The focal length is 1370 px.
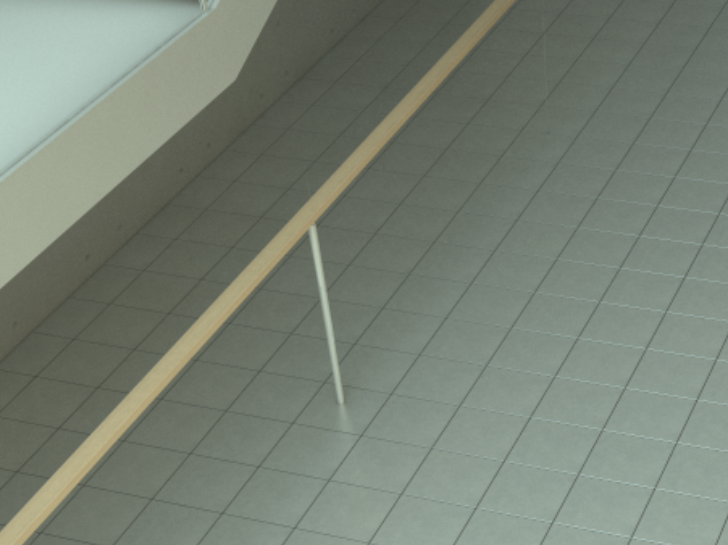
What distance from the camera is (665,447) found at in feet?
18.8

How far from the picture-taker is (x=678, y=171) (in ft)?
25.7

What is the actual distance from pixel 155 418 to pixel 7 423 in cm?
65

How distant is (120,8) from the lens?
193 inches

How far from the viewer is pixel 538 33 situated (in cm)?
959

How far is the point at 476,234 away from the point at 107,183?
2.95 meters

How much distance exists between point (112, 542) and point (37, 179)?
5.37ft

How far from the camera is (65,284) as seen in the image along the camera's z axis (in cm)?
729

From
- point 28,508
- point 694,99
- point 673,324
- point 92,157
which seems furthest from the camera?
point 694,99

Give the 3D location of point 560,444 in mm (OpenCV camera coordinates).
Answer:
(800, 652, 5835)

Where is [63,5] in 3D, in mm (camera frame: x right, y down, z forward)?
(-842, -695, 4659)

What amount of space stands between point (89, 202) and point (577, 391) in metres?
2.33

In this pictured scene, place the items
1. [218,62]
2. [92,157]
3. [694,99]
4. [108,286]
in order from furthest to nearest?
[694,99]
[108,286]
[218,62]
[92,157]

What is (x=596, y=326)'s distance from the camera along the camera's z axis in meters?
6.60

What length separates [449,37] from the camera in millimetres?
9655

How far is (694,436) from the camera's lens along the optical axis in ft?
19.0

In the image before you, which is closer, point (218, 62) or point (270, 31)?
point (218, 62)

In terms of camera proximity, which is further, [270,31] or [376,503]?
[270,31]

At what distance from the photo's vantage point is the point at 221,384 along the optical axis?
6.50 metres

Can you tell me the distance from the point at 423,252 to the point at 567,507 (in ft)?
7.13

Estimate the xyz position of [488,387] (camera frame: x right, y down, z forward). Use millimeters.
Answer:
(529, 462, 6258)

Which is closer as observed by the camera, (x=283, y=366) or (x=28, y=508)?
(x=28, y=508)

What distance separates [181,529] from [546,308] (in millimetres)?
2136
